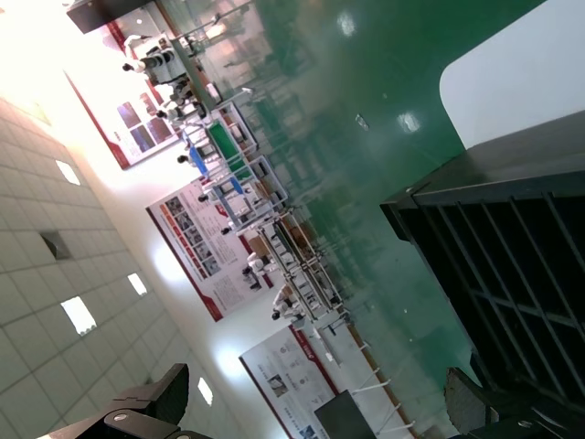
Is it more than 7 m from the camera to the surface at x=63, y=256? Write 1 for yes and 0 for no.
0

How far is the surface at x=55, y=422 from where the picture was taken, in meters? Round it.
Approximately 3.60 m

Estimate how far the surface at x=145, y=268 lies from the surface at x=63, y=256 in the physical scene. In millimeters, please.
Approximately 2093 mm

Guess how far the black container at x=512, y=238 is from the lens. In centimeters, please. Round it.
Approximately 35 cm

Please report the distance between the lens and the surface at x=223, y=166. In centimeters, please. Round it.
Approximately 615 cm

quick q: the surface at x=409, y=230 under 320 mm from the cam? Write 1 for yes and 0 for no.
0

